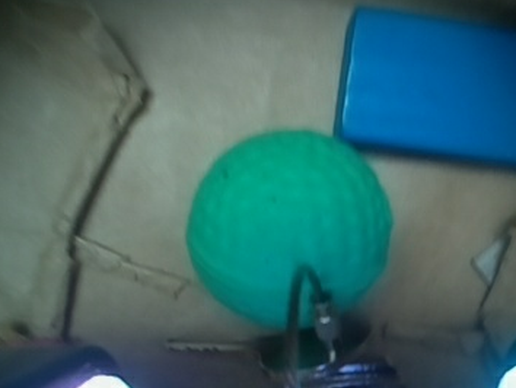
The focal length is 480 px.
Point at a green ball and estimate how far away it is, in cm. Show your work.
Position in the image: (287, 223)
Endpoints: (196, 275), (378, 181)
Size in pixels = sqrt((378 - 196)^2 + (275 - 181)^2) = 205 px
Actual size ≈ 3.8 cm
Distance = focal length * actual size / size in pixels = 480 * 3.8 / 205 = 8.9 cm
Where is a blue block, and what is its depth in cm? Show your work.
Position in the image: (474, 89)
Endpoints: (468, 162), (488, 23)
Size in pixels = sqrt((488 - 468)^2 + (162 - 23)^2) = 140 px
Actual size ≈ 3.1 cm
Distance = focal length * actual size / size in pixels = 480 * 3.1 / 140 = 10.6 cm
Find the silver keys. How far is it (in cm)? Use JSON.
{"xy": [343, 384], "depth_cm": 9.0}
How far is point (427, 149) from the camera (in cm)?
10.5
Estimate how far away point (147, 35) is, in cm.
11.0
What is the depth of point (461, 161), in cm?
11.0
